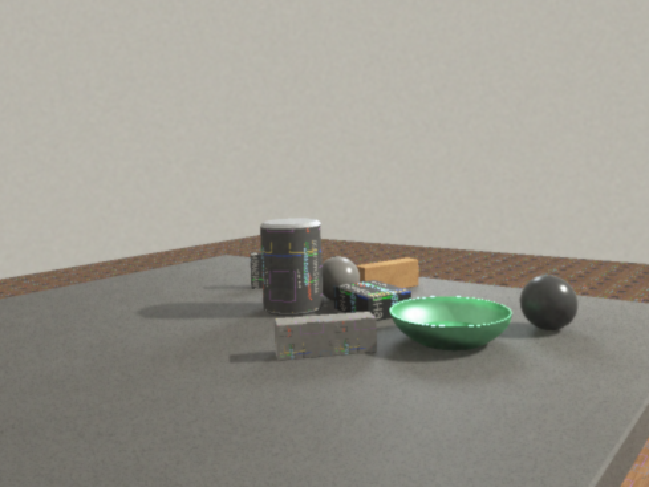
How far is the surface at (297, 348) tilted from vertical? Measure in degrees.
0
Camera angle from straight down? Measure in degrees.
82
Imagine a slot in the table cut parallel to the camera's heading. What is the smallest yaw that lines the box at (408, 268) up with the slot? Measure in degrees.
57
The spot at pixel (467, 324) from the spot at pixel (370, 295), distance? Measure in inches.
4.4
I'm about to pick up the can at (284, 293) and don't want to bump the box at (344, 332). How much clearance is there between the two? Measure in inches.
4.9
